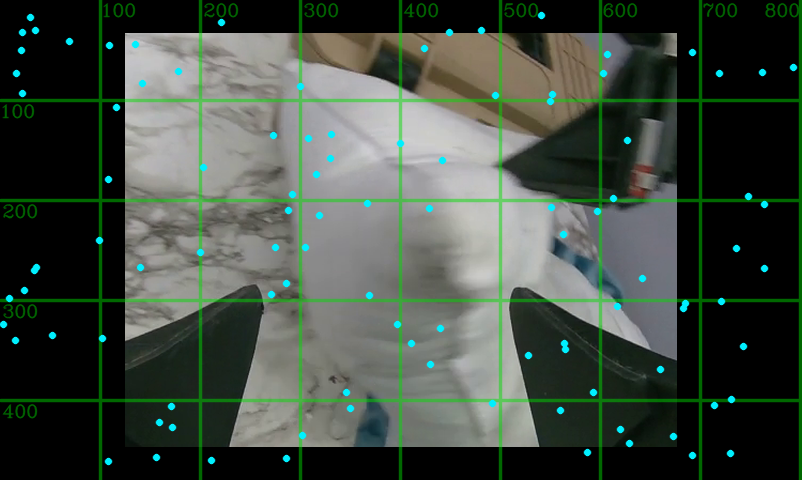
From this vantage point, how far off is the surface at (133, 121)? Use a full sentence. The range from the camera to the surface at (133, 121) is 17.7 inches.
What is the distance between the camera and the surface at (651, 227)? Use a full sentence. From the viewpoint of this photo, the surface at (651, 227) is 30.2 inches away.
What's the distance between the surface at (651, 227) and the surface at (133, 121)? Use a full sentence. The real-world distance between the surface at (651, 227) and the surface at (133, 121) is approximately 32.4 inches.
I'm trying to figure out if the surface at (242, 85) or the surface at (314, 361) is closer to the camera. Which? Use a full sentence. Of the surface at (242, 85) and the surface at (314, 361), the lower depth value goes to the surface at (314, 361).
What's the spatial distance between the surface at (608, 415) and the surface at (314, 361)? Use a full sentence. A straight line from the surface at (608, 415) to the surface at (314, 361) would be 16.3 inches long.
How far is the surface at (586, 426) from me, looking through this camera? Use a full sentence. Relative to the camera, the surface at (586, 426) sits at a depth of 3.5 inches.
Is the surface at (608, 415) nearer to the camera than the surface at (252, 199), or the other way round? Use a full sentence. Of the surface at (252, 199) and the surface at (608, 415), the camera is closer to the surface at (608, 415).
